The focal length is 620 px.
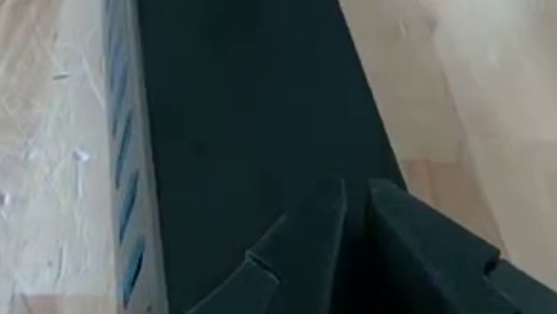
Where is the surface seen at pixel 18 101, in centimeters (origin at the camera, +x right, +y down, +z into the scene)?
(-8.4, -1.8, 19.9)

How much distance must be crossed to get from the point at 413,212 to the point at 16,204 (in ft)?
0.438

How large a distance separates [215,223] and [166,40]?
1.89 inches

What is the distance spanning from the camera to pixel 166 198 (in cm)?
12.0

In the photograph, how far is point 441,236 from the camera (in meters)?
0.080

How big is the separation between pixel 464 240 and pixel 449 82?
0.192 meters

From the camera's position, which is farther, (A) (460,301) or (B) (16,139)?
(B) (16,139)

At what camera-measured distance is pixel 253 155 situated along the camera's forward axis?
0.129 metres

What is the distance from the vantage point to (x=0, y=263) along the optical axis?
6.77 inches

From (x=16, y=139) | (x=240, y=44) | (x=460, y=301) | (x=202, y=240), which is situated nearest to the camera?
(x=460, y=301)

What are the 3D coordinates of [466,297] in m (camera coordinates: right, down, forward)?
(0.020, 0.014, 0.065)

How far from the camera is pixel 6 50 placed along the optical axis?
20.8 centimetres

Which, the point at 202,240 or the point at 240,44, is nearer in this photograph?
the point at 202,240

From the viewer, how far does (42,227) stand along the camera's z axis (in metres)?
0.181

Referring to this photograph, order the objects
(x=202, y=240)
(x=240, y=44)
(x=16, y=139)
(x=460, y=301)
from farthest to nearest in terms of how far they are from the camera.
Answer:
(x=16, y=139) → (x=240, y=44) → (x=202, y=240) → (x=460, y=301)

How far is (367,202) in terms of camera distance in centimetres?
9.7

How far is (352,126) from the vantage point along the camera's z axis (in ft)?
0.447

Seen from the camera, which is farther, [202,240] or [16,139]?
[16,139]

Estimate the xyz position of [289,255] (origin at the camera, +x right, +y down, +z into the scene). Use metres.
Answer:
(0.001, 0.012, 0.075)

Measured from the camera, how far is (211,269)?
112mm

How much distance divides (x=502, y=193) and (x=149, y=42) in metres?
0.154

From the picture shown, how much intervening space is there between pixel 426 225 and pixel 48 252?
0.127 meters
